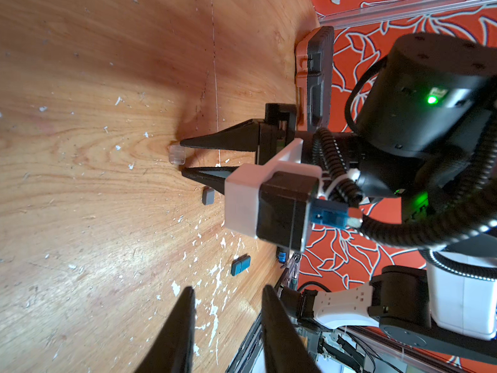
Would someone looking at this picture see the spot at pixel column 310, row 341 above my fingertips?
No.

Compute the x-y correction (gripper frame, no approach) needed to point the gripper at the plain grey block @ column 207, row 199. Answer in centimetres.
2.5 centimetres left; 5.0 centimetres down.

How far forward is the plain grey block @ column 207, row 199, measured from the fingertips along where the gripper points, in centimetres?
Around 15.1 centimetres.

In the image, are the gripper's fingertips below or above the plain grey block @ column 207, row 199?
Below.

